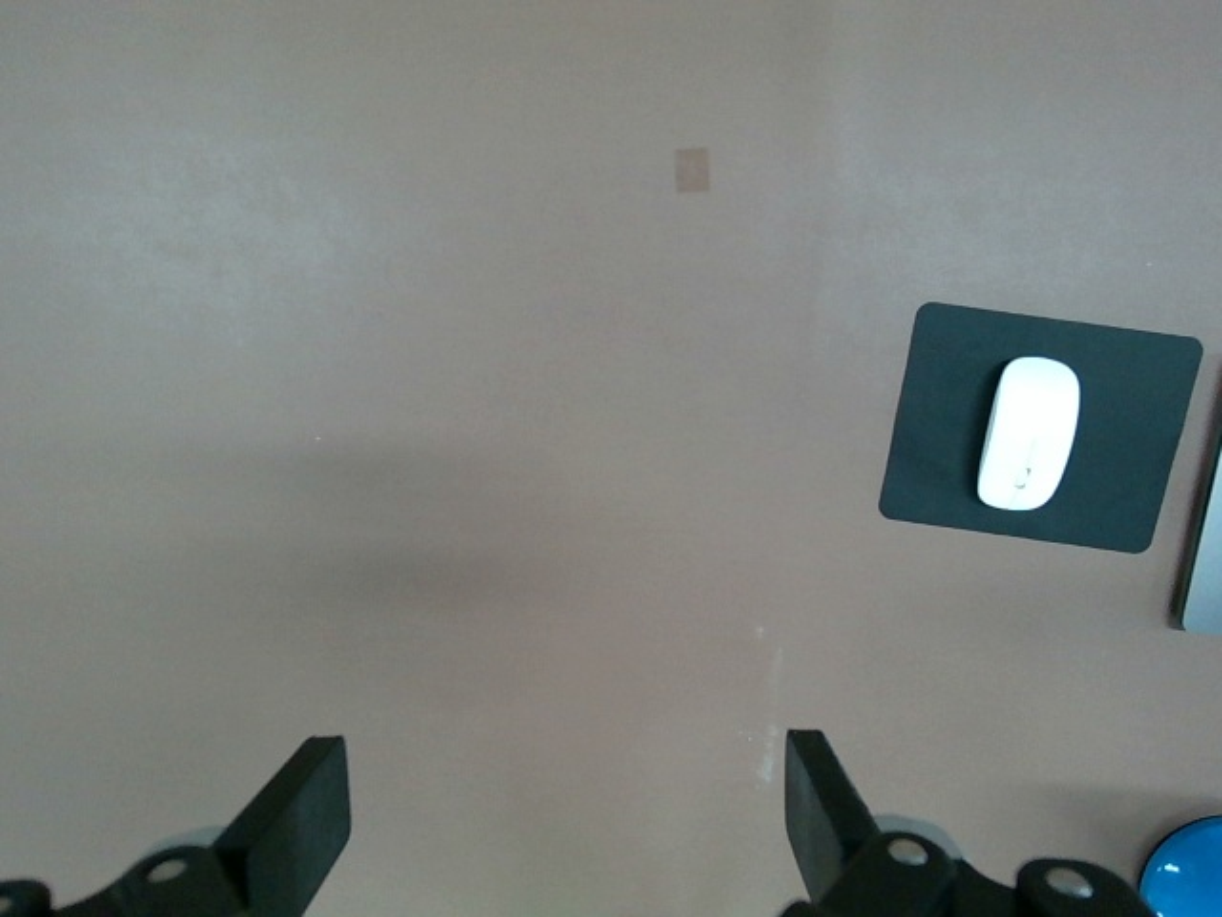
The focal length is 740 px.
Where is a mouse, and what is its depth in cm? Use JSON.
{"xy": [1028, 434], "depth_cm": 52.2}
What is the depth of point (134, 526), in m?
0.595
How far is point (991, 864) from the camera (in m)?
0.606
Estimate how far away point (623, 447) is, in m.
0.562
